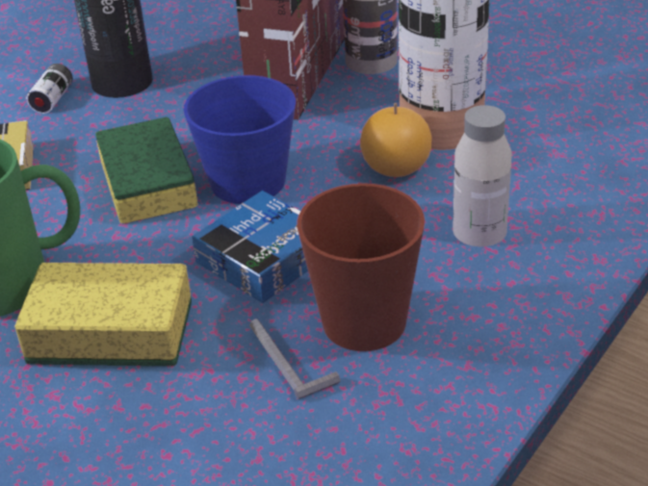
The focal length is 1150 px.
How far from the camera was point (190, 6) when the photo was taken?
4.103 ft

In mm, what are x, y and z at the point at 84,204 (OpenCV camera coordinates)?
(-203, -33, 977)

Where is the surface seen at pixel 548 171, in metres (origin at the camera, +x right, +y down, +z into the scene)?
(0.191, -0.061, 0.982)

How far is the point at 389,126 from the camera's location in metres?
0.952

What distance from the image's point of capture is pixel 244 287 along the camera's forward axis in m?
0.875

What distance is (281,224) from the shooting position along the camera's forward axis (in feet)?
2.942

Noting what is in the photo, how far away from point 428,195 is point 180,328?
0.253m

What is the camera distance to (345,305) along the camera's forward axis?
78.9 cm

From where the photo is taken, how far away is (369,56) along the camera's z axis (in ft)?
3.638

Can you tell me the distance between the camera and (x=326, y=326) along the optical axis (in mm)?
825

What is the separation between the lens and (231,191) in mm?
956

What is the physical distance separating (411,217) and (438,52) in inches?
8.14

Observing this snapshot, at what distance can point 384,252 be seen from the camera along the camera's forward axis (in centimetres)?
84.2

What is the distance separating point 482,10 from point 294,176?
0.212 meters

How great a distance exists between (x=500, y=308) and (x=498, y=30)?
0.423m

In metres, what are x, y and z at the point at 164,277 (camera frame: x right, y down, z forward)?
(-0.116, 0.025, 0.840)

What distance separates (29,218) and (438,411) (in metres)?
0.335

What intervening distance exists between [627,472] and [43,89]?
0.916 meters
